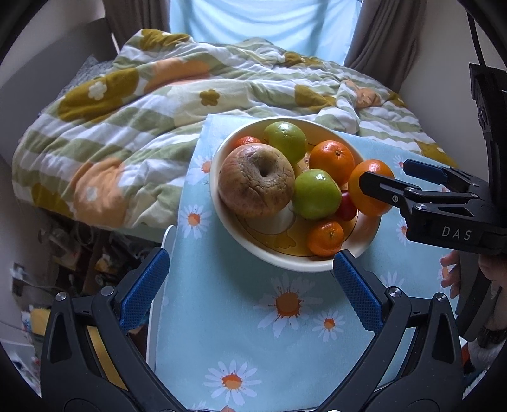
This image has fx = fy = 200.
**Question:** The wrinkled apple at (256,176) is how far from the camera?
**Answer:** around 6.2 in

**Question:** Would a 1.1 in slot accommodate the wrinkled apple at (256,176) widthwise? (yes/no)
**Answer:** no

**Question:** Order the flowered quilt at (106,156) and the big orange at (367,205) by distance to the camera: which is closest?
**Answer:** the big orange

